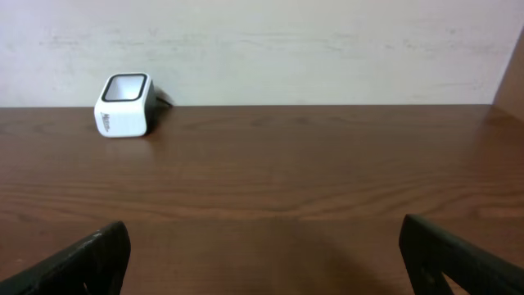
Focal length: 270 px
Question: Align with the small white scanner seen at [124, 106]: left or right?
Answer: left

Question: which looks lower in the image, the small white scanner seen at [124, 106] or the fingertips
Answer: the fingertips

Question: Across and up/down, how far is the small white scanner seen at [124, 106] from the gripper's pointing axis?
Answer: left: 23.7 cm and down: 5.7 cm

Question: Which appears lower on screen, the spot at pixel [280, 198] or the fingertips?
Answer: the fingertips

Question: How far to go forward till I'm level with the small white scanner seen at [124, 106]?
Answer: roughly 37.4 cm

